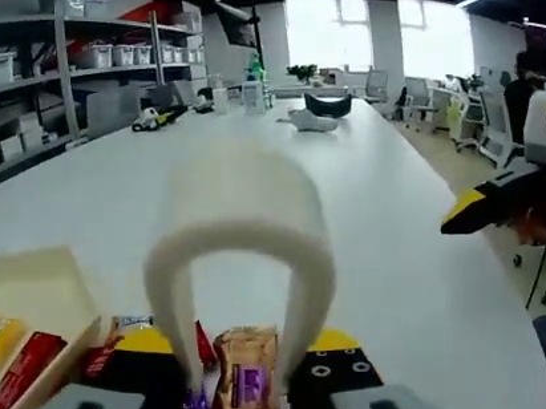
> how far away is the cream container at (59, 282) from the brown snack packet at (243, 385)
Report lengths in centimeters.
20.1 cm
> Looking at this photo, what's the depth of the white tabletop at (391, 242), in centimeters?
25.9 cm
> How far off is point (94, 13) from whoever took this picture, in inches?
71.9 in
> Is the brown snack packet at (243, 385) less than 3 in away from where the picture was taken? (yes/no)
no
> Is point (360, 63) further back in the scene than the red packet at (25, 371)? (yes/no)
yes
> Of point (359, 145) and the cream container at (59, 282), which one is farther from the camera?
point (359, 145)
